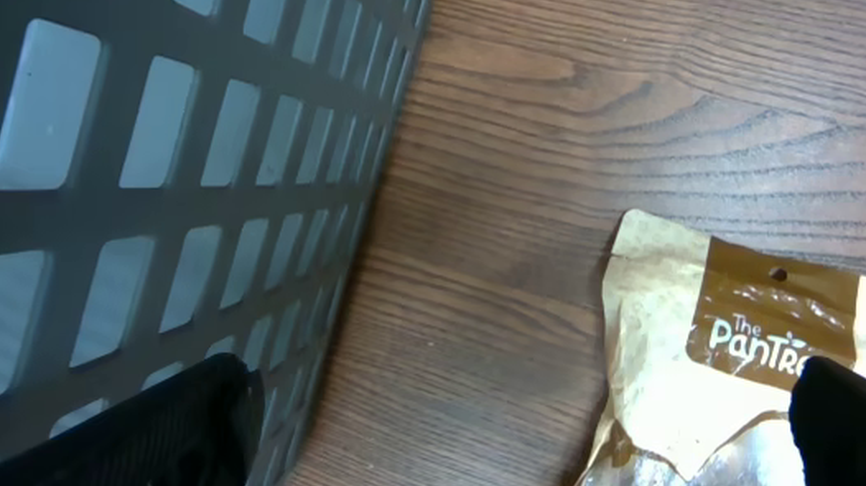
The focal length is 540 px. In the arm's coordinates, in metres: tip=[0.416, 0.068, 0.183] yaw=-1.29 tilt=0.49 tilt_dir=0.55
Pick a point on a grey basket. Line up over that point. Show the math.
Grey basket: at (176, 114)
Going straight down, the gripper lands at: (556, 269)
Error right in the picture ≈ -0.073 m
Error up in the picture ≈ 0.051 m
Picture right, in the arm's axes = (cos(yaw), sin(yaw)) = (cos(-1.29), sin(-1.29)) = (0.277, -0.961)
Picture up, in the arm's axes = (-sin(yaw), cos(yaw)) = (0.961, 0.277)
Move = error right × picture right + error up × picture up = -0.073 × (0.277, -0.961) + 0.051 × (0.961, 0.277) = (0.029, 0.084) m
Target = tip + move = (0.416, 0.068) + (0.029, 0.084) = (0.445, 0.152) m
Distance to move = √(0.029² + 0.084²) = 0.089 m
Lined up already (within 0.02 m)? 0.089 ≥ 0.02, so no
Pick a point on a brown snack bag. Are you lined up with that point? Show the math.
Brown snack bag: at (771, 330)
Going straight down, the gripper lands at: (556, 269)
Error right in the picture ≈ 0.097 m
Error up in the picture ≈ -0.022 m
Picture right, in the arm's axes = (cos(yaw), sin(yaw)) = (cos(-1.29), sin(-1.29)) = (0.277, -0.961)
Picture up, in the arm's axes = (-sin(yaw), cos(yaw)) = (0.961, 0.277)
Move = error right × picture right + error up × picture up = 0.097 × (0.277, -0.961) + (-0.022) × (0.961, 0.277) = (0.006, -0.099) m
Target = tip + move = (0.416, 0.068) + (0.006, -0.099) = (0.422, -0.031) m
Distance to move = √(0.006² + (-0.099)²) = 0.099 m
Lined up (within 0.02 m)? 0.099 ≥ 0.02, so no
